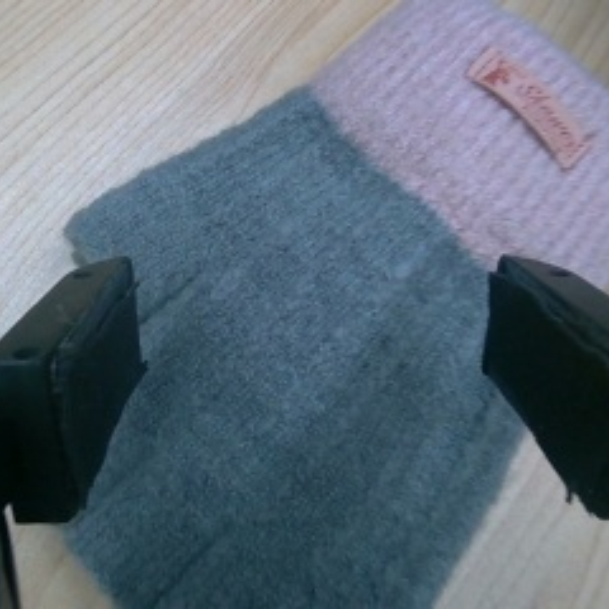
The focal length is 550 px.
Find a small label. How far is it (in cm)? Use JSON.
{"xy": [511, 82], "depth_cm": 12.4}
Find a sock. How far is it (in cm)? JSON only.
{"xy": [315, 437], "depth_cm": 11.1}
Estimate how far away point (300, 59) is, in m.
0.169
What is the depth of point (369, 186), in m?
0.121
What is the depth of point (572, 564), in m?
0.131
